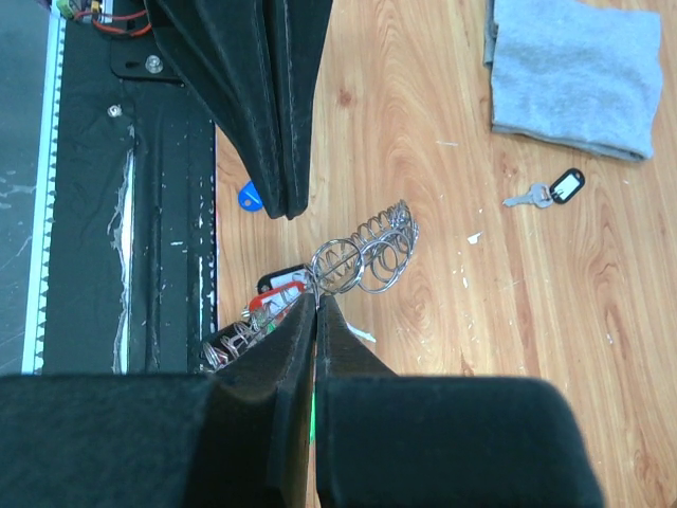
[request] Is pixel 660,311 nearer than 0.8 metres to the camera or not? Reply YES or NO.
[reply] YES
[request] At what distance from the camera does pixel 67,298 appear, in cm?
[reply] Roughly 29.5 centimetres
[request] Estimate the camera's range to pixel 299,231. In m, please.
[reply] Roughly 0.343 metres
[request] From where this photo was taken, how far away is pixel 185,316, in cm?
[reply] Roughly 31.3 centimetres
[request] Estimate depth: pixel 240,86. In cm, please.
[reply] Roughly 11.0 centimetres
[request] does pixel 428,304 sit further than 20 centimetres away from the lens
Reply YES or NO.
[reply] YES
